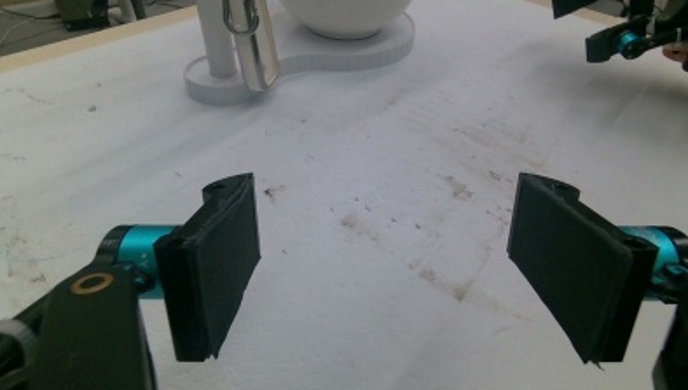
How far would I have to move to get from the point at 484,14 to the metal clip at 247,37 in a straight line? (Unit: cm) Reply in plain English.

Going straight from the point at 484,14 to the metal clip at 247,37 covers 33.6 centimetres.

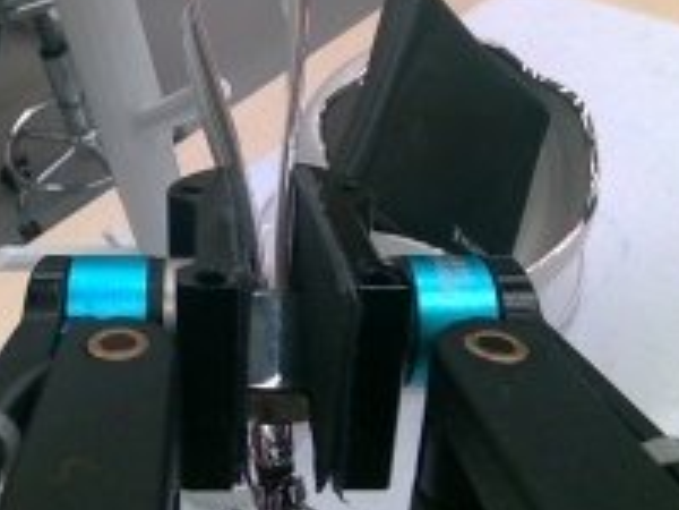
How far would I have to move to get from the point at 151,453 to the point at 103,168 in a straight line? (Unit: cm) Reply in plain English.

Going straight from the point at 151,453 to the point at 103,168 covers 137.2 centimetres.

